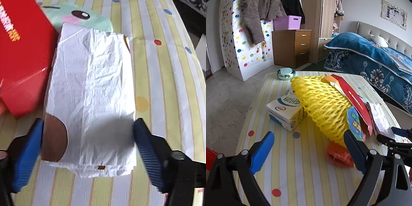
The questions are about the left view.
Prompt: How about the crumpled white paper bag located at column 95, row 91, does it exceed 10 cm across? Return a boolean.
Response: false

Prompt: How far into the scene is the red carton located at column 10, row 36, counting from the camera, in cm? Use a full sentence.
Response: The distance from the camera to the red carton located at column 10, row 36 is 12.7 cm.

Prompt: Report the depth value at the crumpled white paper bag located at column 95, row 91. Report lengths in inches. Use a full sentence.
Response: The camera is separated from the crumpled white paper bag located at column 95, row 91 by 4.5 in.

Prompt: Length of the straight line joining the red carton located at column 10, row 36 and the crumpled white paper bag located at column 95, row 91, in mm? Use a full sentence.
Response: The red carton located at column 10, row 36 and the crumpled white paper bag located at column 95, row 91 sit about 83 mm from each other.

